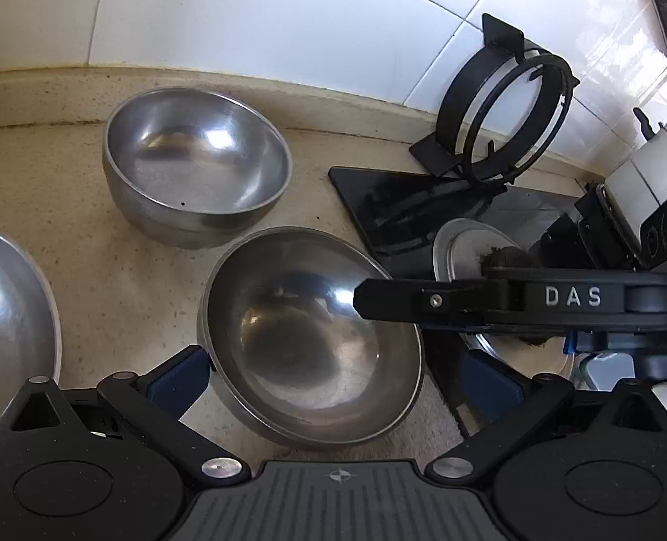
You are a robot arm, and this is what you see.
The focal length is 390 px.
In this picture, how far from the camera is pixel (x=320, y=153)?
roughly 14.0 inches
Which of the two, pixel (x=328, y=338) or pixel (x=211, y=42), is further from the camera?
pixel (x=211, y=42)
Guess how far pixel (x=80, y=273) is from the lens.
roughly 7.3 inches
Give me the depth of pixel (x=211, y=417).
roughly 7.1 inches
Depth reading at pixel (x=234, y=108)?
roughly 9.3 inches
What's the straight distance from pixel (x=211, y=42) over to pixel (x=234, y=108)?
roughly 3.1 inches
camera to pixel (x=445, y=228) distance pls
roughly 14.3 inches
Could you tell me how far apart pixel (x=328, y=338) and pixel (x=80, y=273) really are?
roughly 5.6 inches
